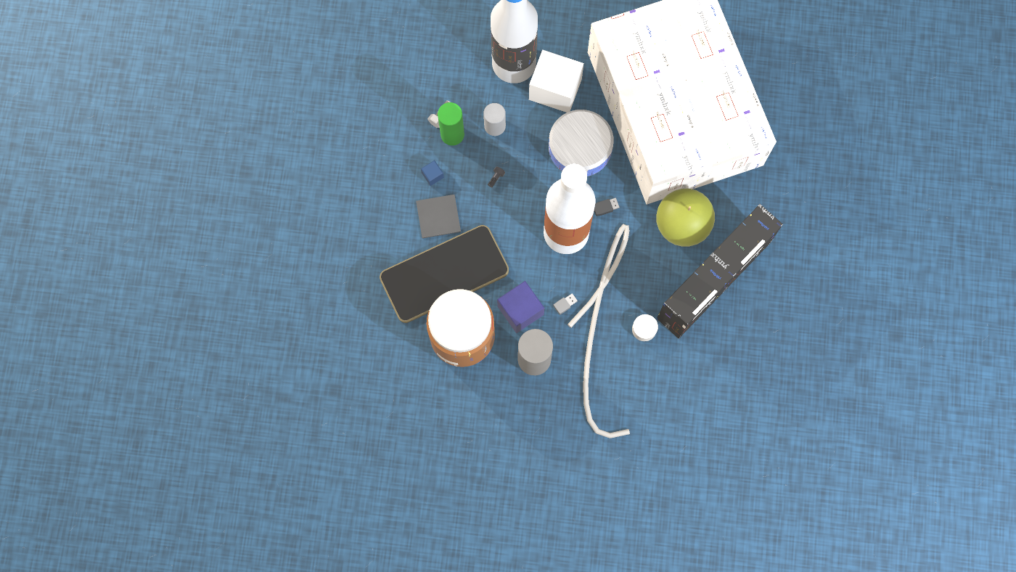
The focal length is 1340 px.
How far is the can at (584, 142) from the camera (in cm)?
175.9
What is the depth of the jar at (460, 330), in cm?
172.3
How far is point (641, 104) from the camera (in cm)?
171.3
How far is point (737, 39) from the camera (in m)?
1.835
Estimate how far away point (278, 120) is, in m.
1.809
